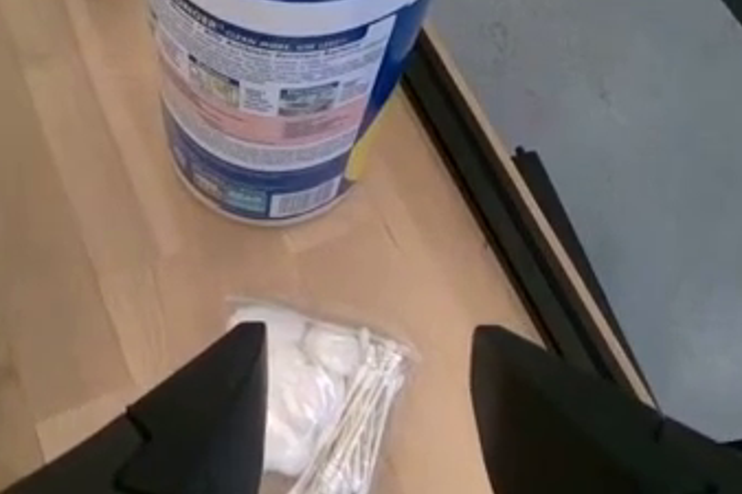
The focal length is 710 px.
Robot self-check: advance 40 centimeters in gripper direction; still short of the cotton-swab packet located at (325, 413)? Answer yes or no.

no

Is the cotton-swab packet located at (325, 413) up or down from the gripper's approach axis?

down

